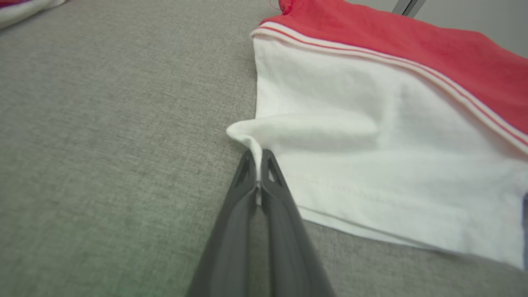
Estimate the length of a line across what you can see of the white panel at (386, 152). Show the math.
True size ≈ 8.7 cm
Edges: (358, 235), (414, 74)
Size in the image = √((414 − 358)² + (235 − 74)²) = 170 px
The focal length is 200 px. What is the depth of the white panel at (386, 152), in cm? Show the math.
Distance from the camera = focal length × true size ÷ size in the image = 200 × 8.7 ÷ 170 = 10.2 cm
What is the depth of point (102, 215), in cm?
7.9
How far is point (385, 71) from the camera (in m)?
0.11
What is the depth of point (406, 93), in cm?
10.4
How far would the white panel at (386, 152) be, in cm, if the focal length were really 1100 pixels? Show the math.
Distance from the camera = focal length × true size ÷ size in the image = 1100 × 8.7 ÷ 170 = 56.3 cm
